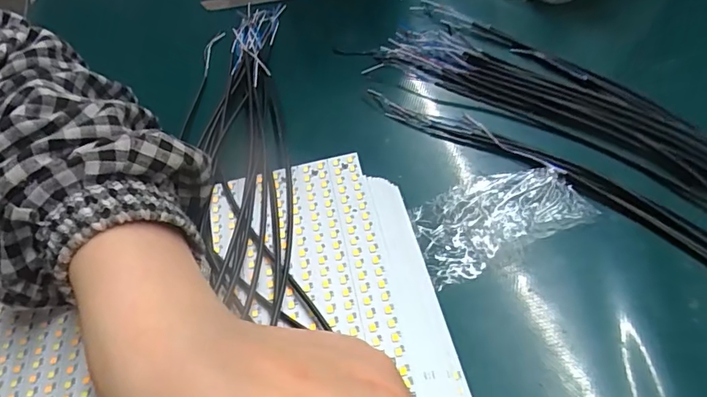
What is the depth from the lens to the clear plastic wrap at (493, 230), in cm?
27.2
